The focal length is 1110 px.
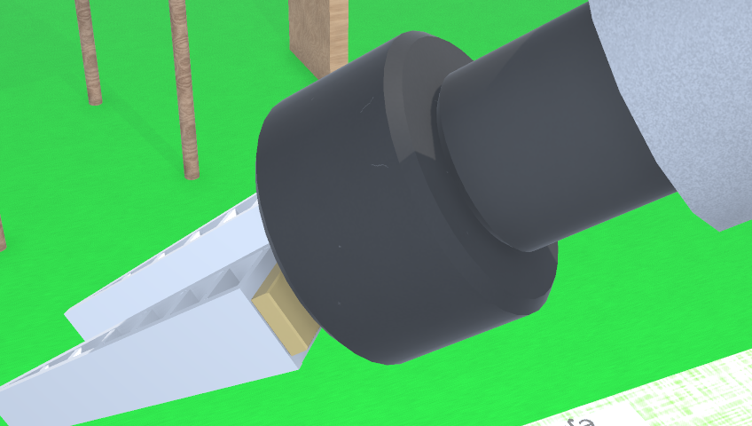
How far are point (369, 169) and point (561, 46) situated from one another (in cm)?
5.4

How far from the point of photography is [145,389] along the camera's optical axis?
0.32m

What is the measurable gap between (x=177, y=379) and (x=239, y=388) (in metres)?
1.30

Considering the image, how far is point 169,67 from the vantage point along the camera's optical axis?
2469mm

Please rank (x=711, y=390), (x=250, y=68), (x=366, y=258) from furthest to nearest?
1. (x=250, y=68)
2. (x=711, y=390)
3. (x=366, y=258)

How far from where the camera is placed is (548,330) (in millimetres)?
1705

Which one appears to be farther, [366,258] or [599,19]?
[366,258]

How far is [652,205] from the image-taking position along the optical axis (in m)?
2.01

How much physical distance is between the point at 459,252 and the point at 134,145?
1.97 metres

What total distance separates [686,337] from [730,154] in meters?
1.53

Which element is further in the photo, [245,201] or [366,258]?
[245,201]

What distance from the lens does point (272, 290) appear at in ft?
0.92

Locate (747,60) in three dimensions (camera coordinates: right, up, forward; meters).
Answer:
(0.075, 0.031, 0.225)

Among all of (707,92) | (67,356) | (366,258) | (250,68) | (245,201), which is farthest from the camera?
(250,68)

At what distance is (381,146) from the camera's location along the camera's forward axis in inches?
10.43

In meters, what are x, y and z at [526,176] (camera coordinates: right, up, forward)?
(0.036, 0.009, 0.265)

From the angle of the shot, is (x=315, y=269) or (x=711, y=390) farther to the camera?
(x=711, y=390)

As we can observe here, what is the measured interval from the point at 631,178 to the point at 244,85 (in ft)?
7.16

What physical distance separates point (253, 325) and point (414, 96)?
0.07 metres

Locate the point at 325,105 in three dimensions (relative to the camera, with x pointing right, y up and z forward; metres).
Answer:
(-0.013, 0.027, 0.283)

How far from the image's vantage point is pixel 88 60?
7.390ft

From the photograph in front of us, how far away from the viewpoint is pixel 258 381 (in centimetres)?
159.8

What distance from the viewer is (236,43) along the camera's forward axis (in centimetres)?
257.9
